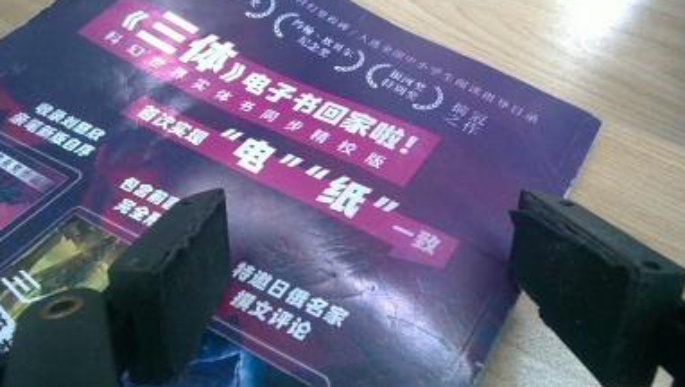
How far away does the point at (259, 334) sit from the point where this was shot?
approx. 3.7 inches
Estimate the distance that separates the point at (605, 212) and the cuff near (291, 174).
This image doesn't seem to have a cuff in it.
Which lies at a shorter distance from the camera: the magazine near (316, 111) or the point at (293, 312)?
the point at (293, 312)
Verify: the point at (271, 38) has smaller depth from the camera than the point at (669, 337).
no
